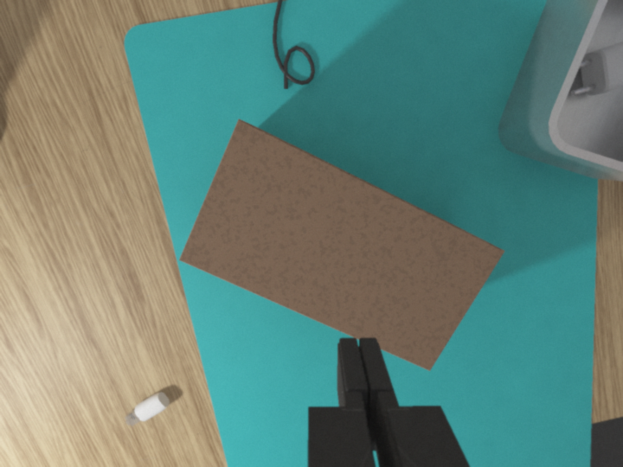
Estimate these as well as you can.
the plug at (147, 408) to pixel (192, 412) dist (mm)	44
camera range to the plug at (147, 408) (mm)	354
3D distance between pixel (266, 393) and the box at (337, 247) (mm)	206
